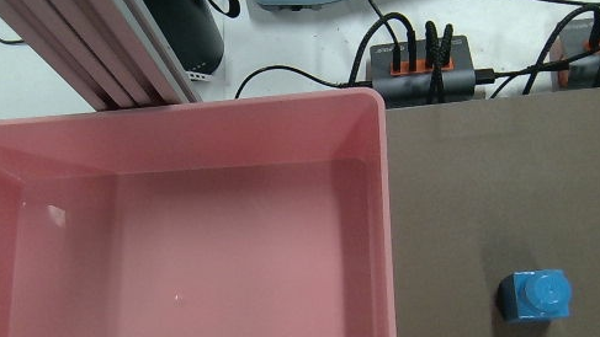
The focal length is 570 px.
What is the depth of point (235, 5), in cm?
54.9
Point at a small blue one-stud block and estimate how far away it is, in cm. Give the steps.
Position in the image: (532, 297)
Endpoints: (534, 271), (536, 320)
Size in pixels = sqrt((536 - 534)^2 + (320 - 271)^2) = 49 px
Real size: about 3.2 cm
Distance from the camera = focal length * real size / size in pixels = 570 * 3.2 / 49 = 37.2 cm
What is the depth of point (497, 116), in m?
0.443
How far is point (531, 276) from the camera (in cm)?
37.0
